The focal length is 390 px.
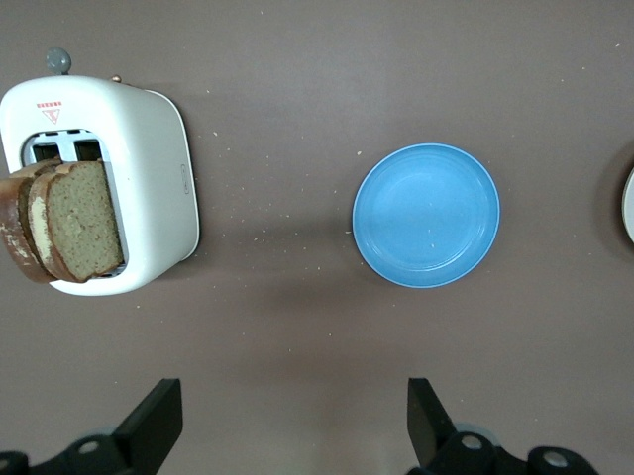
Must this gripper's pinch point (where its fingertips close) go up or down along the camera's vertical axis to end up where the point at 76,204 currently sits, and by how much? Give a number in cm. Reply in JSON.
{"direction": "up", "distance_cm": 9.6}

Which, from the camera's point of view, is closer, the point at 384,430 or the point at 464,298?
the point at 464,298

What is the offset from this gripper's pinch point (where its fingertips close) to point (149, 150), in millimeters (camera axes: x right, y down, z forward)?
(-171, -158, 240)

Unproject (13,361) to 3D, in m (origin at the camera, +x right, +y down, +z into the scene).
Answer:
(-0.494, 0.193, 0.613)

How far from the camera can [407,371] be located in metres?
0.604

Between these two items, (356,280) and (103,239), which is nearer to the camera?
(103,239)

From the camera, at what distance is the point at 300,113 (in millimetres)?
512

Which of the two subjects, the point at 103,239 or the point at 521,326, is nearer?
the point at 103,239

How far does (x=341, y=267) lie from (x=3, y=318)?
532 millimetres

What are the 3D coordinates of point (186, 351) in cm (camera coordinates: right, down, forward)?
(-21.1, 17.4, 60.3)

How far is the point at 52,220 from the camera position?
0.320 metres

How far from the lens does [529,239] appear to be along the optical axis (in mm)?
547

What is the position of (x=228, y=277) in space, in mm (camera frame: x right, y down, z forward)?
(-137, 53, 571)

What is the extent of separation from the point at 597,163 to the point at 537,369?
0.320 meters

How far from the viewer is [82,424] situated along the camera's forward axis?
2.102ft

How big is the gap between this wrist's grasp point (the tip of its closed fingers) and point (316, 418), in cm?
51.7

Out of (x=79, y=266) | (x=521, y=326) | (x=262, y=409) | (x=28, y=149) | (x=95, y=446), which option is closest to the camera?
(x=95, y=446)

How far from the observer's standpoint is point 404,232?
1.777ft

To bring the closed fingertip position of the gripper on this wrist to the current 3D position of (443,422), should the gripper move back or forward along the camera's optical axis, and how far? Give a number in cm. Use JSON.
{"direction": "back", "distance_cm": 4.9}

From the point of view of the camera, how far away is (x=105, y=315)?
590 millimetres

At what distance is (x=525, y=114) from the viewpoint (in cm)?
50.6

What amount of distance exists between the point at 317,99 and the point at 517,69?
262 mm

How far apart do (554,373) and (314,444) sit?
1.323 ft

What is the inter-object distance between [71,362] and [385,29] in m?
0.682

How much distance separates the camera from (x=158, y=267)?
16.70 inches

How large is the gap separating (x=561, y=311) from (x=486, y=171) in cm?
24.6

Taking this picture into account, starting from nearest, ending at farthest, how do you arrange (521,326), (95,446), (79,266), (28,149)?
(95,446)
(79,266)
(28,149)
(521,326)
